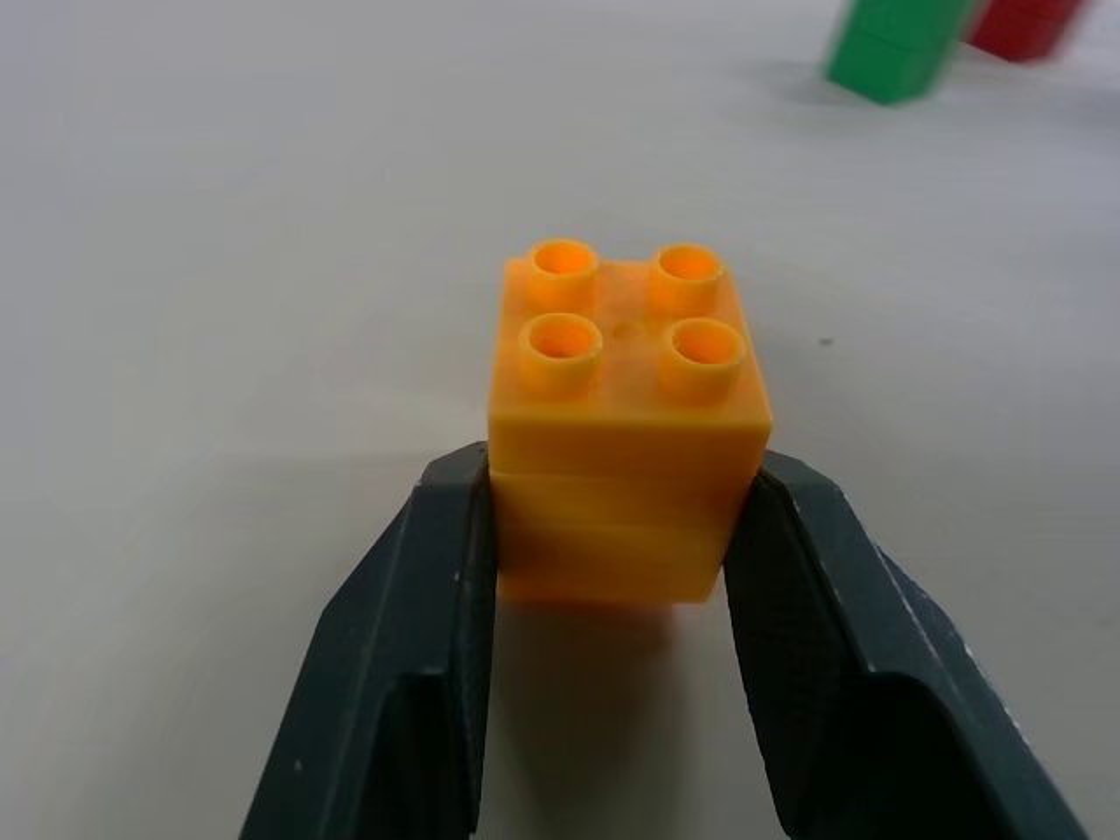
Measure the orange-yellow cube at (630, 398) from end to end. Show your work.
True span ≈ 4.8 cm
Edges: (630, 263), (630, 601)
Apparent span = 601 − 263 = 338 px
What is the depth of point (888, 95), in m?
0.238
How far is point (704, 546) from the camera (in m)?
0.089
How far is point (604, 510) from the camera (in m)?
0.085
